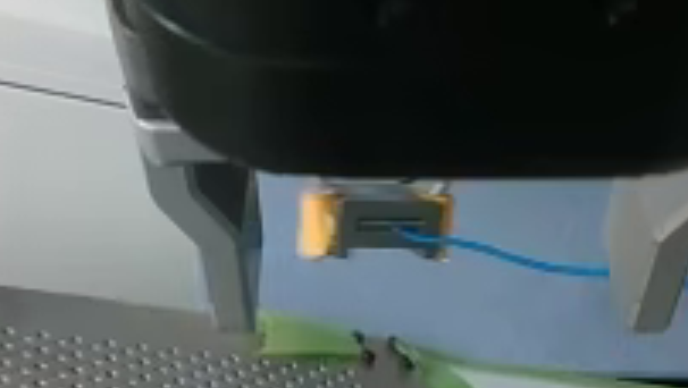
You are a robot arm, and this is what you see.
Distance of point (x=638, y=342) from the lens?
87.2 centimeters

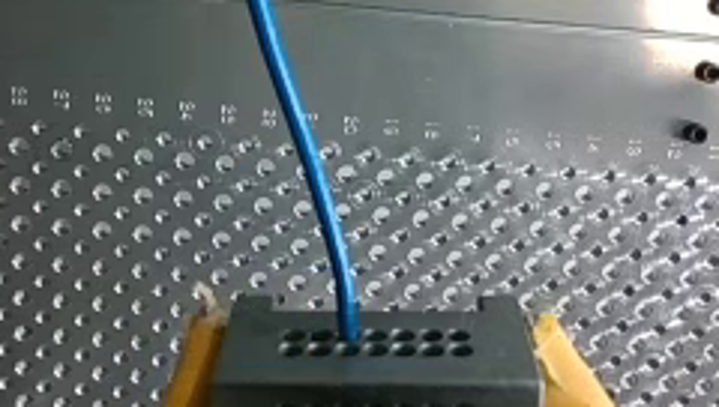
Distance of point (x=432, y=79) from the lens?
43.3 centimeters

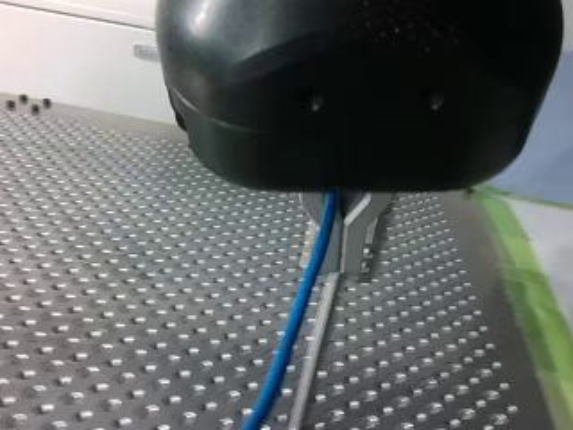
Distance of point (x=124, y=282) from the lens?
38.6 centimeters

